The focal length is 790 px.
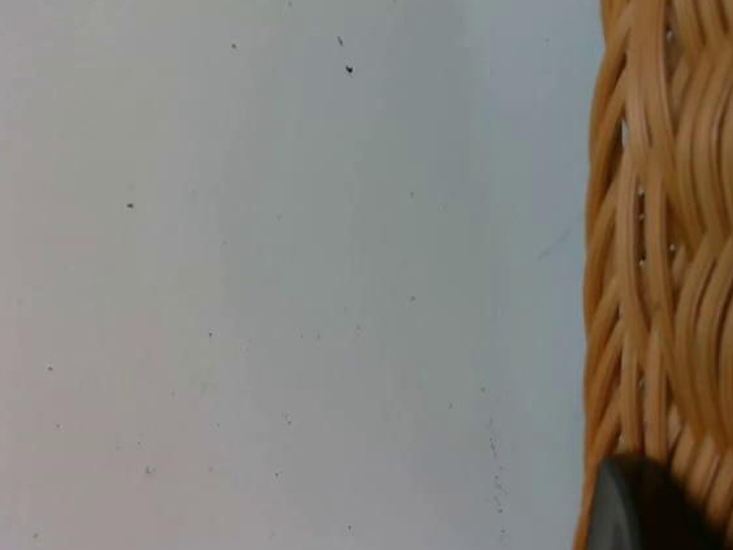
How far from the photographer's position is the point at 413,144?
309 mm

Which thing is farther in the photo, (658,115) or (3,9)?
(3,9)

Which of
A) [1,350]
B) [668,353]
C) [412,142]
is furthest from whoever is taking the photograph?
[412,142]

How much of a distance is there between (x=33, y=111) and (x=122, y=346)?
0.075 meters

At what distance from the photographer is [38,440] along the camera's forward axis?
0.235 m

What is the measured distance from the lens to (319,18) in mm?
293

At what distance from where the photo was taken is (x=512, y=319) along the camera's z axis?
0.327 m

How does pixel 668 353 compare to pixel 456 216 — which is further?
pixel 456 216

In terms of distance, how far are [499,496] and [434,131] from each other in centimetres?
14.7

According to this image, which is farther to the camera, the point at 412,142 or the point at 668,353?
the point at 412,142

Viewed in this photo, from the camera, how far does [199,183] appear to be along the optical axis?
26.5 centimetres

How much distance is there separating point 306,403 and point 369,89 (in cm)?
11.9

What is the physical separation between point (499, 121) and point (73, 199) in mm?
174

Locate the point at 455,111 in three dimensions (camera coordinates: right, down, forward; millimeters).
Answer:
(36, -66, 322)

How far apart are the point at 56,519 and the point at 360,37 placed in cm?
19.5

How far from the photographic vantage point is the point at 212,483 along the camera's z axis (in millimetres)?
259

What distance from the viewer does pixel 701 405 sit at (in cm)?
10.8

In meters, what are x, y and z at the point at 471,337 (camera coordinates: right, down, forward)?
(0.042, 0.025, 0.316)

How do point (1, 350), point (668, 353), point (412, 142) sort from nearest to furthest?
1. point (668, 353)
2. point (1, 350)
3. point (412, 142)

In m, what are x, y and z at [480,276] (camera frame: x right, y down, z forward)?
(0.046, 0.001, 0.321)

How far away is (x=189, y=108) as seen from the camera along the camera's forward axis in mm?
265

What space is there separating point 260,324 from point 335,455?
0.054 meters

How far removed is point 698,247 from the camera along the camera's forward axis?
0.357 ft
